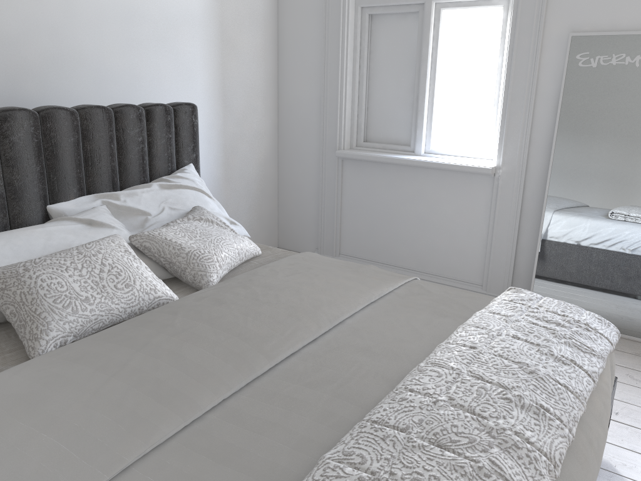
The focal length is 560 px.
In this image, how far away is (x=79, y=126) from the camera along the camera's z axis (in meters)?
2.31

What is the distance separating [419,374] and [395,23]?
9.33ft

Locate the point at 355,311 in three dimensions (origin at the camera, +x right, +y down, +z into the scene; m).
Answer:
(0.12, 0.24, 1.85)

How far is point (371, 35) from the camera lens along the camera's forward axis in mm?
3721

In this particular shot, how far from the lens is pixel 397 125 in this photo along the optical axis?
3.76 meters

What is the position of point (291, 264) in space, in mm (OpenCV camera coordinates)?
(-115, 103, 2188)

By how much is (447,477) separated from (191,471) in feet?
1.63

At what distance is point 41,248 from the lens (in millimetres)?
1958

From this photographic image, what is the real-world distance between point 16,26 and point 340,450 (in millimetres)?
2422

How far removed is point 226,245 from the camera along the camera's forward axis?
2.22 metres

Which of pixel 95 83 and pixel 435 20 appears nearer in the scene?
pixel 95 83

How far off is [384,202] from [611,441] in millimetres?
2068

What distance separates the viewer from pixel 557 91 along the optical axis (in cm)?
301

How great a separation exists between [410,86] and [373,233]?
1019 mm

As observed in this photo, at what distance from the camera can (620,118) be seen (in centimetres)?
282

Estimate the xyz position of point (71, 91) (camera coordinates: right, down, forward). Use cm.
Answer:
(-124, -74, 277)

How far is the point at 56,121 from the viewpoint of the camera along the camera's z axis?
86.9 inches

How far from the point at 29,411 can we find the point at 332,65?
3.03 m

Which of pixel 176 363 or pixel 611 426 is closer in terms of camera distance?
pixel 176 363

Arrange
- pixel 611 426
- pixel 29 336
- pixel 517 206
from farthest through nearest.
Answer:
pixel 517 206
pixel 611 426
pixel 29 336

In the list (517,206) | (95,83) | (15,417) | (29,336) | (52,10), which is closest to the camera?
(15,417)

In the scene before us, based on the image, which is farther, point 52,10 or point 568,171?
point 568,171

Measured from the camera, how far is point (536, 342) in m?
1.55
